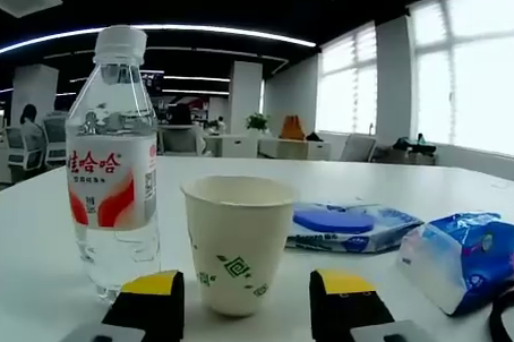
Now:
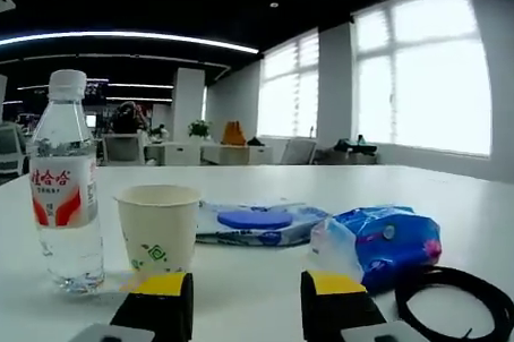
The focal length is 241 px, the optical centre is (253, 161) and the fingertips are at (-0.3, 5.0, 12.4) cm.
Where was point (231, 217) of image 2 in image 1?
[309, 218]
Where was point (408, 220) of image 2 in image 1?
[501, 228]
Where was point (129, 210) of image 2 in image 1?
[201, 209]
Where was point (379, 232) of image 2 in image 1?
[479, 242]
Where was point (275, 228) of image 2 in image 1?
[360, 232]
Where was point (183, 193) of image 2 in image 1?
[267, 188]
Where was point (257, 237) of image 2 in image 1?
[342, 242]
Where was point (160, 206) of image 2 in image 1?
[245, 206]
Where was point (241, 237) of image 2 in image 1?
[324, 241]
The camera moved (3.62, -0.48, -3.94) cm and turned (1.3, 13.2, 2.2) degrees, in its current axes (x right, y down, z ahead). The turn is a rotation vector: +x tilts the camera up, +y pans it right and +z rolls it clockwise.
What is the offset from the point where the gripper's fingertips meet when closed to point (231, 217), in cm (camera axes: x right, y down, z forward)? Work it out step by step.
Match in image 1: (309, 218)
Lens distortion: too large to triangulate
Estimated depth: about 32.6 cm
Right of the camera: about -3.1 cm
Down from the camera: about 7.8 cm
Offset = (right, down, depth) - fingertips = (-3.1, 7.8, 32.6) - (-0.3, 5.0, 12.4) = (-2.8, 2.8, 20.2) cm
Between the fingers? no
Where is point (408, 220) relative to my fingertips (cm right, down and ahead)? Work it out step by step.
Match in image 1: (501, 228)
Lens distortion: too large to triangulate
Estimated depth: about 21.5 cm
Right of the camera: about 16.7 cm
Down from the camera: about 6.3 cm
Offset = (right, down, depth) - fingertips = (16.7, 6.3, 21.5) - (-0.3, 5.0, 12.4) = (17.0, 1.3, 9.1) cm
Between the fingers? no
